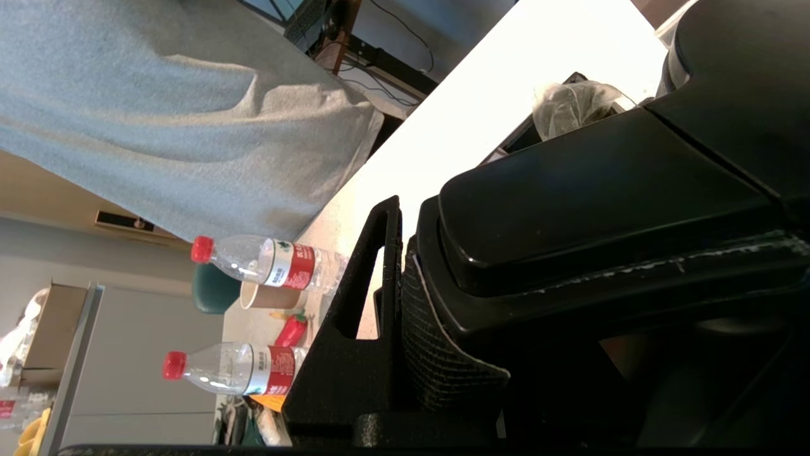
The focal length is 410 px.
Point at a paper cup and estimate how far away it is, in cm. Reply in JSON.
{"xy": [260, 296], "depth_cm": 65.4}
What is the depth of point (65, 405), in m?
1.538
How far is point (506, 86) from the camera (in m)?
0.427
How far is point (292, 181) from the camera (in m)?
0.721
